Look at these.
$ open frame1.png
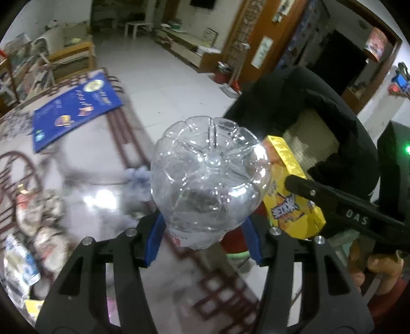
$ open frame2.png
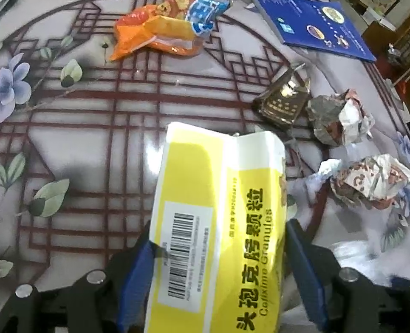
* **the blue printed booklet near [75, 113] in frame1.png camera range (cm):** 27
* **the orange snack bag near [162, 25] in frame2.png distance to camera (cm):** 25
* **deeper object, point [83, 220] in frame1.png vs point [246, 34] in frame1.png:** point [246, 34] in frame1.png
